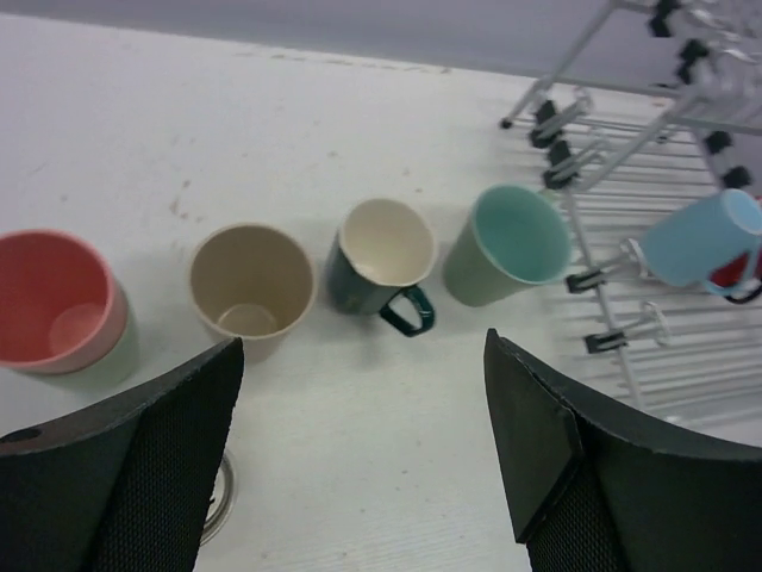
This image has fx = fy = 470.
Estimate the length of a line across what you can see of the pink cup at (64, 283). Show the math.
Actual span ≈ 8.0 cm
Opposite edges: (64, 232), (64, 373)
Apparent span = 373 − 232 = 141 px
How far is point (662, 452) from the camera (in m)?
0.063
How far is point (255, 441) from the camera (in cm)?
39.9
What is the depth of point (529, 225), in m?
0.481
